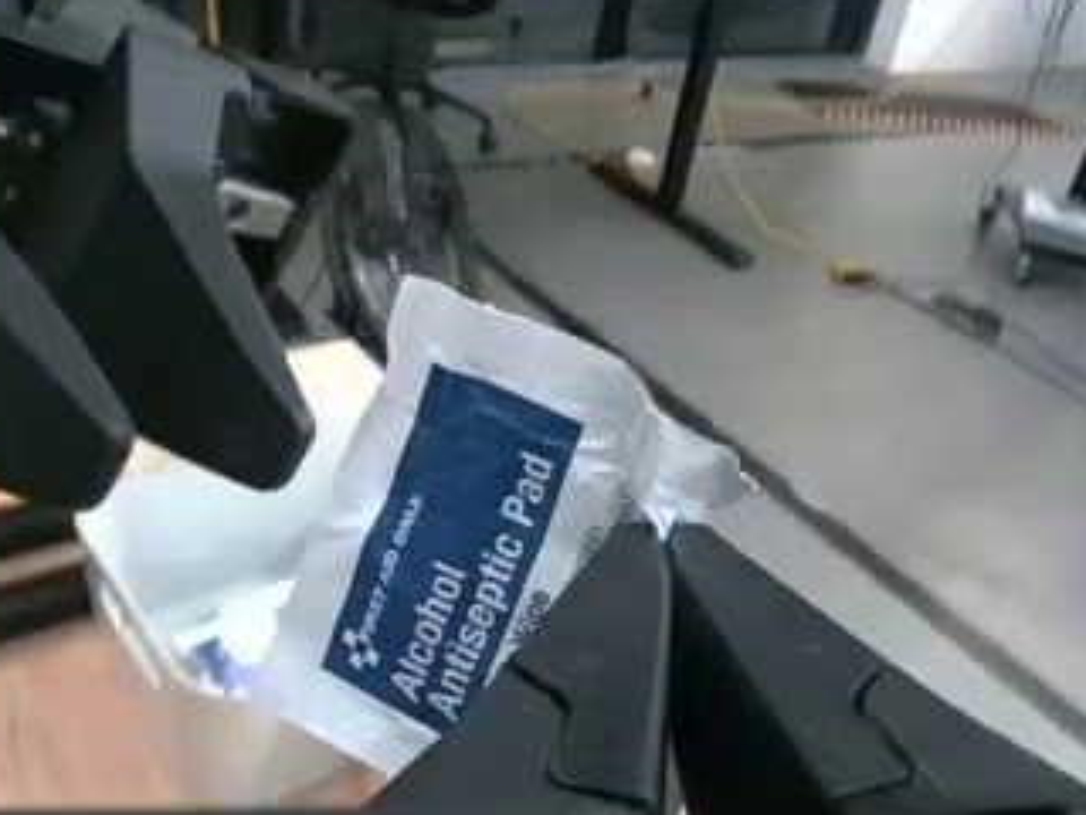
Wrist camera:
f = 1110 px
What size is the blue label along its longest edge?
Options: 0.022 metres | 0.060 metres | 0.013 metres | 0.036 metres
0.036 metres
